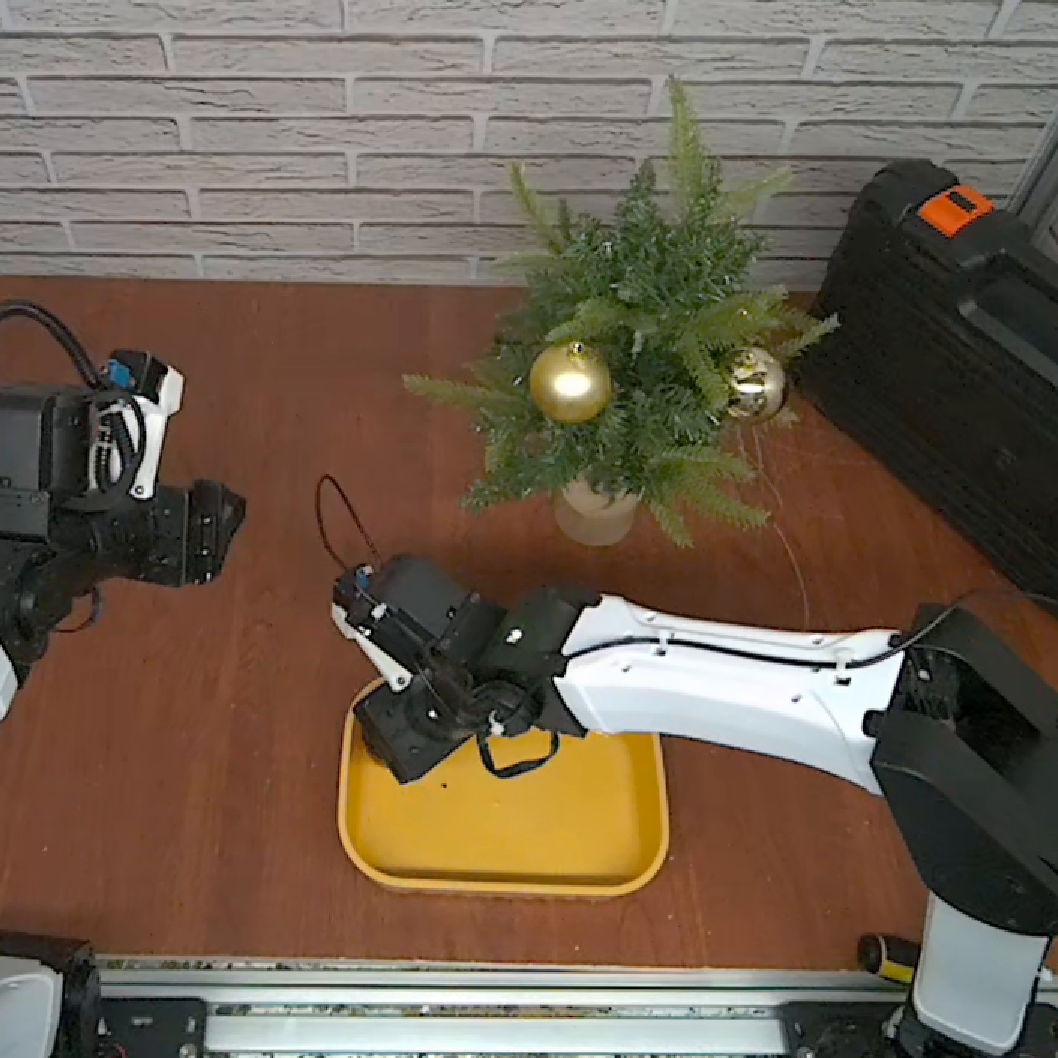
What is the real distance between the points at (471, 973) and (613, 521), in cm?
39.1
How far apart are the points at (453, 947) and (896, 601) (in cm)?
50.2
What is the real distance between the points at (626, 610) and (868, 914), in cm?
41.4
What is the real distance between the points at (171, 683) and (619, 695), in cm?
47.8
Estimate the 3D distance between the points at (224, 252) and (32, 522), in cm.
70.1
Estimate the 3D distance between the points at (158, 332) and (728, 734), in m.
0.813
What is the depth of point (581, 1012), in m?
0.783
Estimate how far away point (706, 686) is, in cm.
55.4
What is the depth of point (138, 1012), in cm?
76.9
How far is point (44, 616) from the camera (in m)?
0.555
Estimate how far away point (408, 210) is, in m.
1.199
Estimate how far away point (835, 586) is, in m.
1.000
